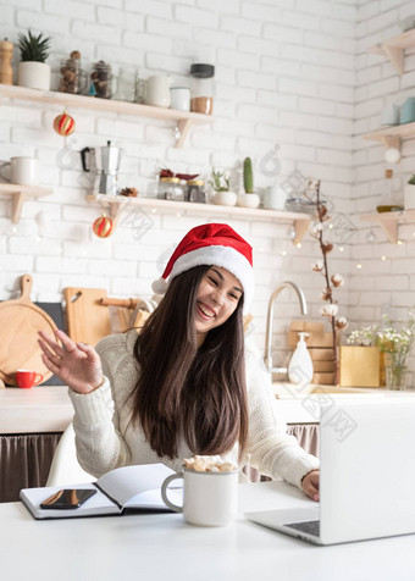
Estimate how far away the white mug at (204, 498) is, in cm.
135.1
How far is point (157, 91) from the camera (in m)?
3.693
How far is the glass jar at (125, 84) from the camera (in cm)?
373.8
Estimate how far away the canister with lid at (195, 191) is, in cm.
382.8
